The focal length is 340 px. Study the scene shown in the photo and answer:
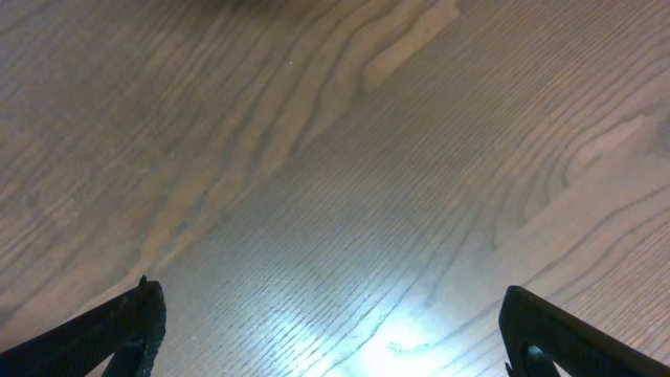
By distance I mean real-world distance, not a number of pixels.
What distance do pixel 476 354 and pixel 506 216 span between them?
0.129 meters

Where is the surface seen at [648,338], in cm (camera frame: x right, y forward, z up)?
(30.2, 32.2, -14.5)

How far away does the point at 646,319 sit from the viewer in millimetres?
320

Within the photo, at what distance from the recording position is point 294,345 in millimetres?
289

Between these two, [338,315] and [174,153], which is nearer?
[174,153]

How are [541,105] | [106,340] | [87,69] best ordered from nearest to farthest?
[106,340] → [87,69] → [541,105]

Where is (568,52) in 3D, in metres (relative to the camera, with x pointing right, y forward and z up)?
(0.201, 0.286, 0.114)

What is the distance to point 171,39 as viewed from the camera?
0.840 feet

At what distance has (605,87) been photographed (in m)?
0.292

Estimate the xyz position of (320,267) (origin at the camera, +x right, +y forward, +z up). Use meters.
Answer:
(-0.009, 0.284, -0.067)

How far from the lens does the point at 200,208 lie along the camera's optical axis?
0.271m

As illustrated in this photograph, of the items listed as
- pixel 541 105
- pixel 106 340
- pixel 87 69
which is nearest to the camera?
pixel 106 340

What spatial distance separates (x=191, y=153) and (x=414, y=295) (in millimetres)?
220

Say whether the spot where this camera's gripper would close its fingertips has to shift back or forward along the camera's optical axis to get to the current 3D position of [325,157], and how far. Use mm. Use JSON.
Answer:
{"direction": "forward", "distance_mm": 181}

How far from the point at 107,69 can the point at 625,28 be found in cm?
42.4

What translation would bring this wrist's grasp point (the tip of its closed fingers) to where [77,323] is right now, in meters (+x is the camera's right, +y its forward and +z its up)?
(-0.052, -0.026, 0.007)

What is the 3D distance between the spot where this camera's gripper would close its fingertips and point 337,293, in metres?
0.201

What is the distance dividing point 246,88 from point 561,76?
264mm

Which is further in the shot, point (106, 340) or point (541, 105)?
point (541, 105)

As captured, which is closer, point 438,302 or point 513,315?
point 513,315

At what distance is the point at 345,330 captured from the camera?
0.958 feet

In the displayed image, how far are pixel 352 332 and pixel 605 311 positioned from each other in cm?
24.0

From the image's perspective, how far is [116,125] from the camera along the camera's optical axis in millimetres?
259

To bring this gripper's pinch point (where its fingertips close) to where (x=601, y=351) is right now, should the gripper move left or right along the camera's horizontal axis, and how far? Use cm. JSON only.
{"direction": "right", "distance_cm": 4.9}

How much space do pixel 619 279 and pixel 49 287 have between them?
493 millimetres

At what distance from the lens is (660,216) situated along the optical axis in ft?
1.016

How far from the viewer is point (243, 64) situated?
26.3cm
